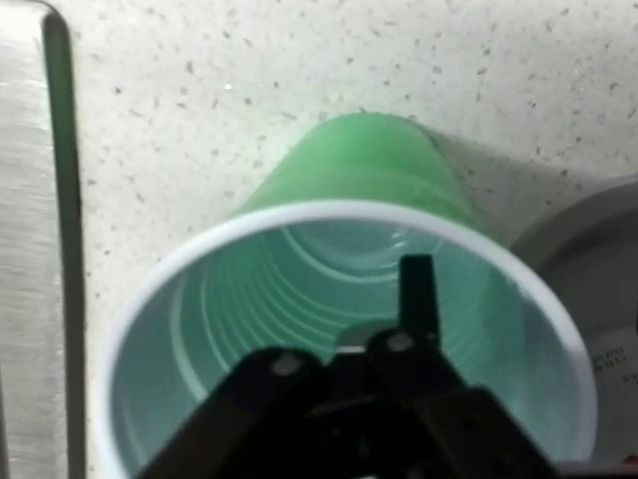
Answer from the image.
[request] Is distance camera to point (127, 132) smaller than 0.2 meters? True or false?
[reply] False.
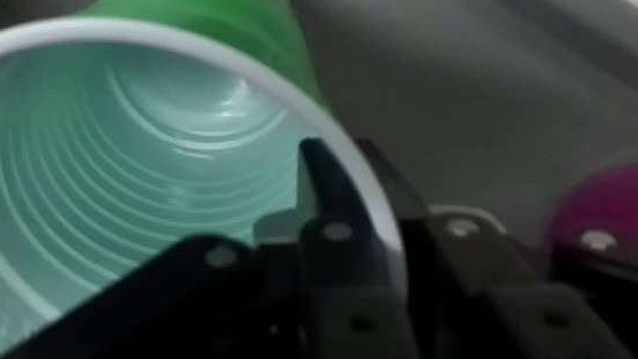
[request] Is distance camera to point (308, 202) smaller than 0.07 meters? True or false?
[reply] False.
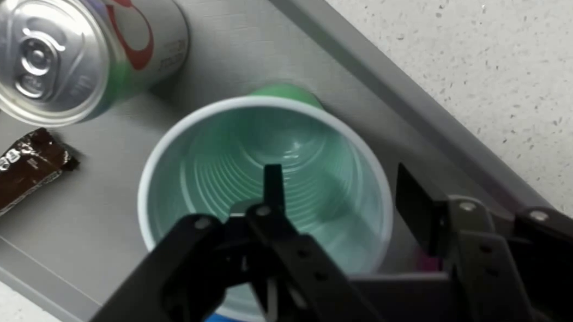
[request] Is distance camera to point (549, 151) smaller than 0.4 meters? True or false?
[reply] True.
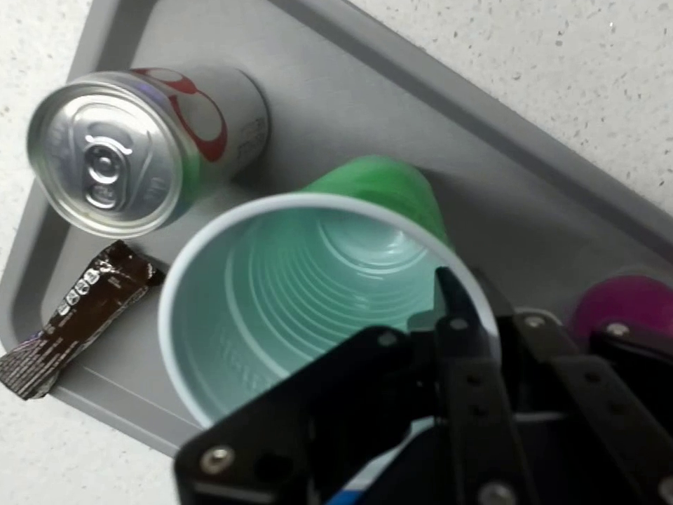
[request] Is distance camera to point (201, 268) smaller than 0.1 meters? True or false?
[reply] False.
